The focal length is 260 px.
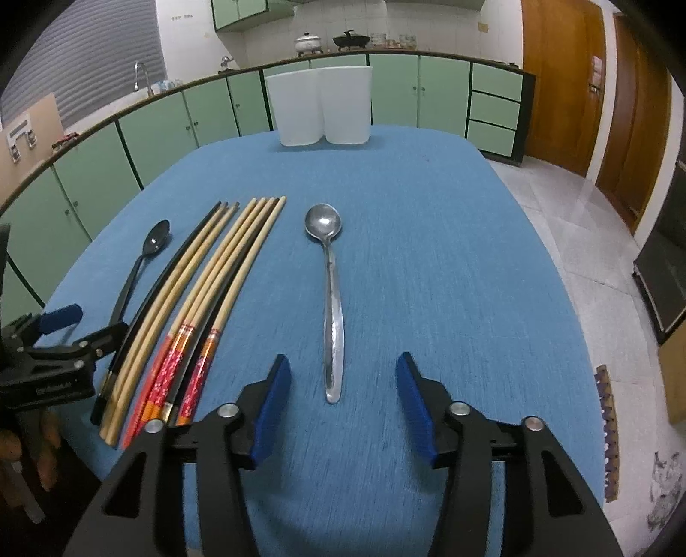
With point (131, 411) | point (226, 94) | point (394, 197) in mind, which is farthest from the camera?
point (226, 94)

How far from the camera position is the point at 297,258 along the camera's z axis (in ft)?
0.611

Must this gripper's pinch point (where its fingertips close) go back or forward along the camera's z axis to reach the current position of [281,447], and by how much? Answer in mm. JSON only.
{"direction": "back", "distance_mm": 26}

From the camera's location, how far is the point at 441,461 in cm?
6.2

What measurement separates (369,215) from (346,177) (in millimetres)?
86

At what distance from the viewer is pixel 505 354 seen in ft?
0.405

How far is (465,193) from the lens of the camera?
239mm

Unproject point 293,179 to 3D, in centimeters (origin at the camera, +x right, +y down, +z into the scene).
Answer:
(-5.7, -12.8, 27.9)

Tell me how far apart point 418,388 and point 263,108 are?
2510 mm

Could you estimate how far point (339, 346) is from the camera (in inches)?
5.28

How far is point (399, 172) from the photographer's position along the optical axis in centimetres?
27.2

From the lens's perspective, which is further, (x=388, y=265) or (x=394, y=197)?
(x=394, y=197)

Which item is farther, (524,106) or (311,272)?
(524,106)

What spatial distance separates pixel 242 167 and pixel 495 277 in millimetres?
349

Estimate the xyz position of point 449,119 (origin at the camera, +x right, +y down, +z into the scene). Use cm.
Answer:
(78.0, -126.0, 150.8)

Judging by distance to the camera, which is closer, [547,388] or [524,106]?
[547,388]

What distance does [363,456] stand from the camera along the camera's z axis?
0.099 meters

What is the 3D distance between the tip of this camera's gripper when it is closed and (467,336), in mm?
70

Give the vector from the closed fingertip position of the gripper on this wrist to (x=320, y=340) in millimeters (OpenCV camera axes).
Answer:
(-13, -10, 12)

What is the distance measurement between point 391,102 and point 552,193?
1.333 metres

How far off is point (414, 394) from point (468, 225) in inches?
6.55

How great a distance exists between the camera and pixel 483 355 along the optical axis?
12.5 centimetres

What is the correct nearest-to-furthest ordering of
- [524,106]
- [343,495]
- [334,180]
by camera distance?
[343,495]
[334,180]
[524,106]

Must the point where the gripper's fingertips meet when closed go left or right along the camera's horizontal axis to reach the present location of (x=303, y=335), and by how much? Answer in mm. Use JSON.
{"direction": "left", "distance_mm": 23}

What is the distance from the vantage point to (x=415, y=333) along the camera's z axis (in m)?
0.139

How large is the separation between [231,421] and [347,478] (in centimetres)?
5.9

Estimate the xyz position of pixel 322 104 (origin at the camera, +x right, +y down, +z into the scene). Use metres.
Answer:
(-0.031, -0.271, 0.311)
